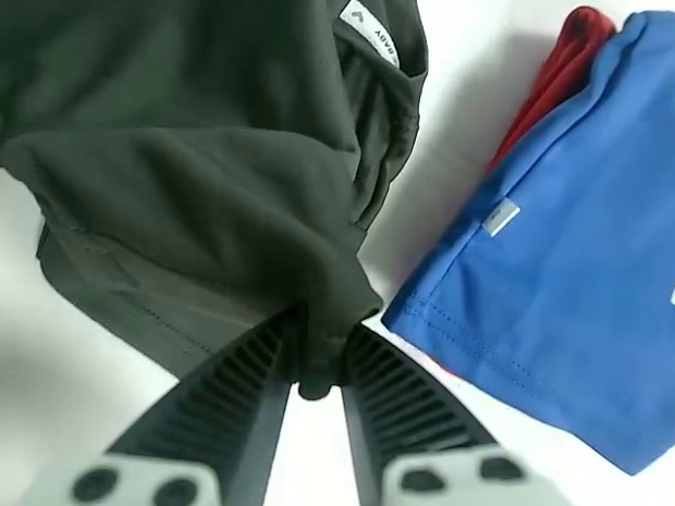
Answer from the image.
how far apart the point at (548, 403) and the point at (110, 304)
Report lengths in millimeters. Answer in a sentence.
The direct distance between the point at (548, 403) and the point at (110, 304) works out to 188 millimeters.
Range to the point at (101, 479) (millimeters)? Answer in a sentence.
The point at (101, 479) has a depth from the camera of 72 millimeters.
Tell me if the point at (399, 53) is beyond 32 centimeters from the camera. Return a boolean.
false
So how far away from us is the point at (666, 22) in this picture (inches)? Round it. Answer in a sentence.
In this image, the depth of the point at (666, 22) is roughly 7 inches.
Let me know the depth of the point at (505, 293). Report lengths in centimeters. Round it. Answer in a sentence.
Looking through the camera, the point at (505, 293) is about 19 centimeters away.
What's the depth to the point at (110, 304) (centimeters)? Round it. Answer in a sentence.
The point at (110, 304) has a depth from the camera of 21 centimeters.
